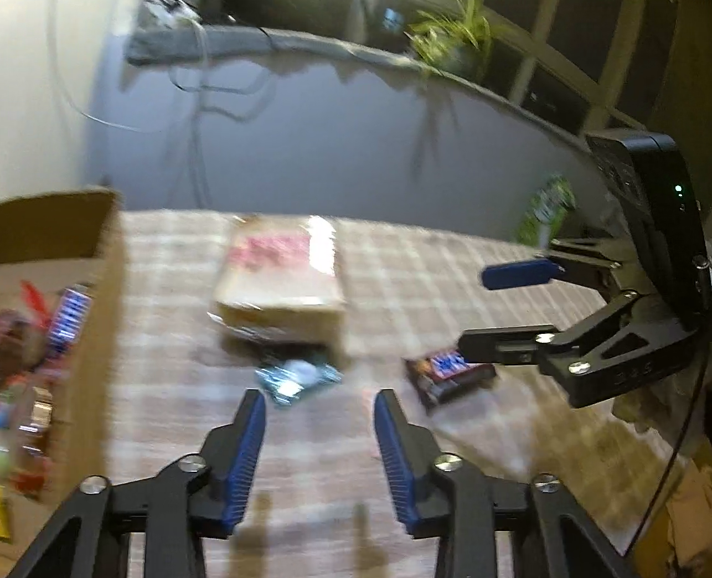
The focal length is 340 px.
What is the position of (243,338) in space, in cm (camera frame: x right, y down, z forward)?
(-7.4, 3.2, 21.5)

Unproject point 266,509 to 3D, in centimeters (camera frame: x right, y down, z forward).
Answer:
(-4.1, 10.7, 13.7)

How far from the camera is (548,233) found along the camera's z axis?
877 mm

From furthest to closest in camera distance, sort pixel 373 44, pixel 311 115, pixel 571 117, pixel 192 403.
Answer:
pixel 571 117 → pixel 373 44 → pixel 311 115 → pixel 192 403

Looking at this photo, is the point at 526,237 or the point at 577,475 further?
the point at 526,237

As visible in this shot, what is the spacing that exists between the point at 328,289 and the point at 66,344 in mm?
168

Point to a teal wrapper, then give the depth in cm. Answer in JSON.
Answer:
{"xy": [299, 378], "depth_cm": 20.1}

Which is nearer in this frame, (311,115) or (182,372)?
(182,372)

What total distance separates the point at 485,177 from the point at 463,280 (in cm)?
62.6

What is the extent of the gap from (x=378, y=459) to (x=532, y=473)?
0.12 meters

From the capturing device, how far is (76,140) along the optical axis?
1.256ft

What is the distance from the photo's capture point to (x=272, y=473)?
154 millimetres

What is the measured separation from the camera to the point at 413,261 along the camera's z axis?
346 mm

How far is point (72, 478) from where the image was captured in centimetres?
7.8

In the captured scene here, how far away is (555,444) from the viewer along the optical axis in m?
0.21

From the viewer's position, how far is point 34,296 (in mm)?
139

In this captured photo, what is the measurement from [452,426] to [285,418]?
0.362 feet

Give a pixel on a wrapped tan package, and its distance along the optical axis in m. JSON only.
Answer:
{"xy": [283, 280], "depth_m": 0.211}

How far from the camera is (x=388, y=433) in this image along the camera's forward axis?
97 millimetres
